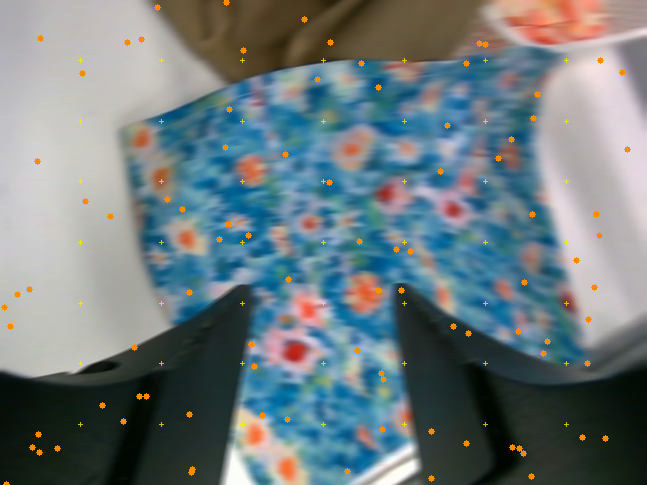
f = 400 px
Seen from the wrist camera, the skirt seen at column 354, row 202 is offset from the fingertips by 3 centimetres to the right.
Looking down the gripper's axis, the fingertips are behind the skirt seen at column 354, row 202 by 18 centimetres.
